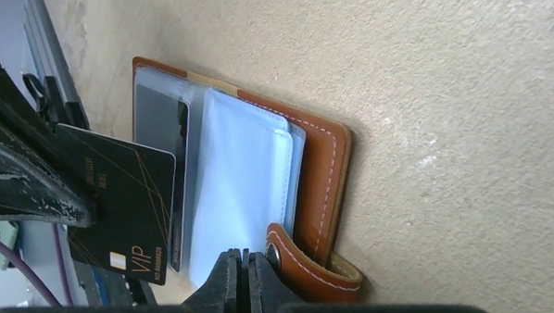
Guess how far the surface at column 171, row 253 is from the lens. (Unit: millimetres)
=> 203 millimetres.
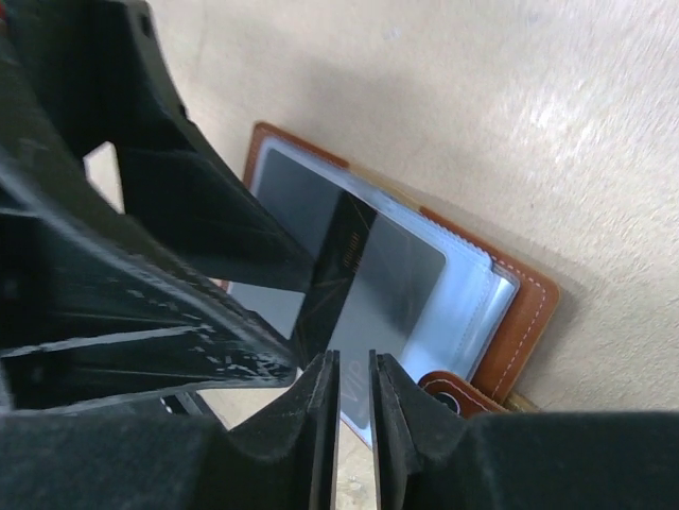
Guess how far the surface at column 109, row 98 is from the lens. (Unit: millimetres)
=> 163 millimetres.
